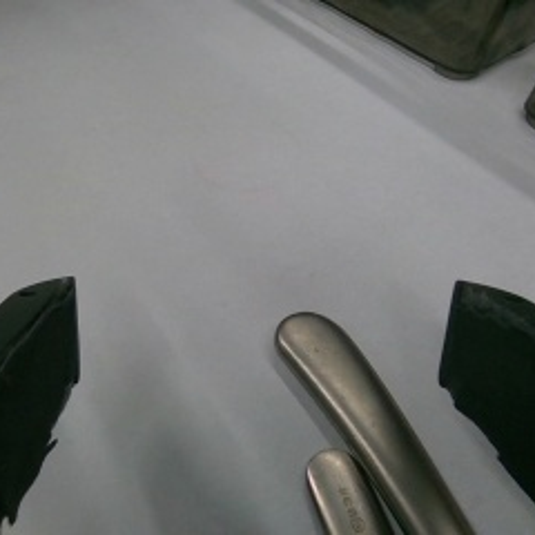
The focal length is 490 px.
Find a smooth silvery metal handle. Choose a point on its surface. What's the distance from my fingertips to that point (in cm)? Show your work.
Where the fingertips would meet: at (249, 295), depth ≈ 11.2 cm
Smooth silvery metal handle: at (331, 368), depth ≈ 12.2 cm
Ahead = object depth - fingertip depth = 12.2 - 11.2 = 1.0 cm
Right of the fingertips ≈ 2.1 cm
Down from the fingertips ≈ 1.9 cm
Straight-line distance = √(ahead² + right² + down²) = √(1.0² + 2.1² + 1.9²) = 3.0 cm
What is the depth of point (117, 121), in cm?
19.0
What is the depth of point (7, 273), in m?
0.149
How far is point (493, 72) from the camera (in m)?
0.195
